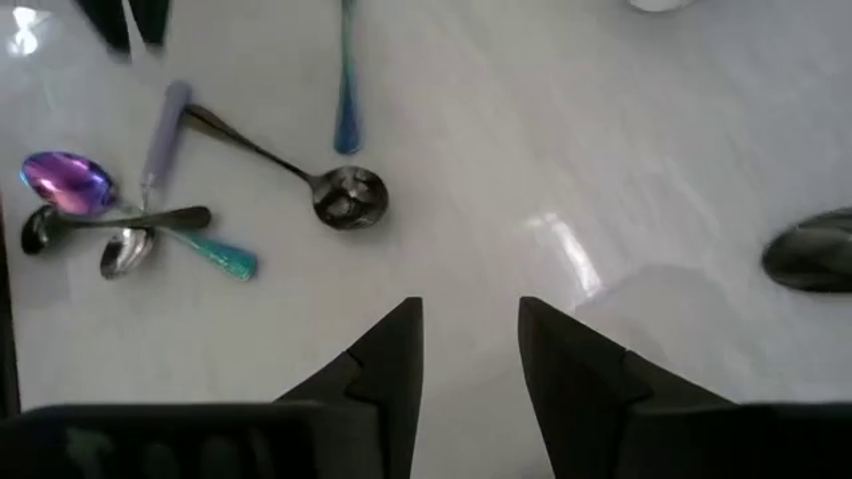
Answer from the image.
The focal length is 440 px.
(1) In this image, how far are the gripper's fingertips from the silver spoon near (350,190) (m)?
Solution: 0.171
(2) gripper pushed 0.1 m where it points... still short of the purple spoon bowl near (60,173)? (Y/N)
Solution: Y
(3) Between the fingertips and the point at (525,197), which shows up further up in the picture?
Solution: the point at (525,197)
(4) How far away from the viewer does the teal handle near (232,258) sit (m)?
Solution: 0.294
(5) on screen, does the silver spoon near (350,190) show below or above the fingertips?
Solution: above
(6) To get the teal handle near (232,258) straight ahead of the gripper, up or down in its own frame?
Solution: down
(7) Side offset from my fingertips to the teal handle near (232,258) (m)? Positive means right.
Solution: -0.147
